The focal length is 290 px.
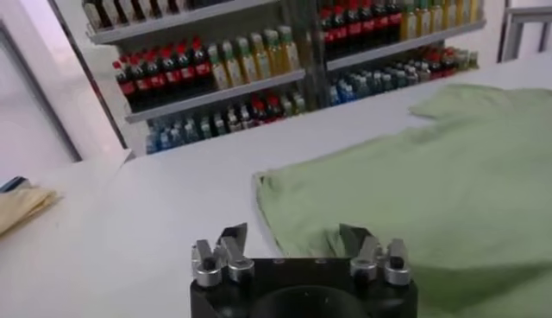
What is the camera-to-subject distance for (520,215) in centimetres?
28.6

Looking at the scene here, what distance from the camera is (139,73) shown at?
129.7 centimetres

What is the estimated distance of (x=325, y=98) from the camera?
54.45 inches

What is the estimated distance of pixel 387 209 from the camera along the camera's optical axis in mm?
335

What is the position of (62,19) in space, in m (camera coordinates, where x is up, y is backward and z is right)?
(0.549, -1.076, -0.815)

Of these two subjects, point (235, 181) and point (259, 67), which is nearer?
point (235, 181)

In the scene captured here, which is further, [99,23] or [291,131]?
[99,23]

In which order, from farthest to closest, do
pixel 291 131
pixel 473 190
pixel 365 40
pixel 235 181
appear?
pixel 365 40 > pixel 291 131 > pixel 235 181 > pixel 473 190

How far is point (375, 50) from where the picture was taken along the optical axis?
1.397m

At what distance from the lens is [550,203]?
0.293m

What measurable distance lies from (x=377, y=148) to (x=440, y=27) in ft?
4.494

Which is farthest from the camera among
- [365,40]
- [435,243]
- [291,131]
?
[365,40]

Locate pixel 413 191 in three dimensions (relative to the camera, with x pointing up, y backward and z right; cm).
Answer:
(-3.5, -35.4, 17.2)

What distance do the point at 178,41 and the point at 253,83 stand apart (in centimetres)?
50.9

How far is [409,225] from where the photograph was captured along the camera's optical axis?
0.306 meters

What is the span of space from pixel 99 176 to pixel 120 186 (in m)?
0.093

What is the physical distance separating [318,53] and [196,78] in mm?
583

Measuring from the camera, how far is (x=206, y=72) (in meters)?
1.339

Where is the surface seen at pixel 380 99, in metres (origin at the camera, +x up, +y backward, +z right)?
(0.143, -0.636, 0.235)

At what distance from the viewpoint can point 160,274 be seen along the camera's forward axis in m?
0.326

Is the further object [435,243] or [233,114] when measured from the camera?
[233,114]

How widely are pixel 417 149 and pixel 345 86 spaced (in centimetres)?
117.2

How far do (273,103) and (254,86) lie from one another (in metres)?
0.141
